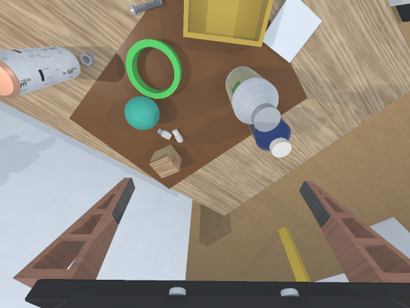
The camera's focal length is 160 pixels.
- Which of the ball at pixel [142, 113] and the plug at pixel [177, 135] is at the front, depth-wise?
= ball
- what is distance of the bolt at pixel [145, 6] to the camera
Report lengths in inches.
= 10.1
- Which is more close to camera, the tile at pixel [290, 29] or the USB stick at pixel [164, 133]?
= tile
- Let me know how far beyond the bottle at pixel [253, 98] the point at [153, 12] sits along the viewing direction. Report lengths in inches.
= 2.6
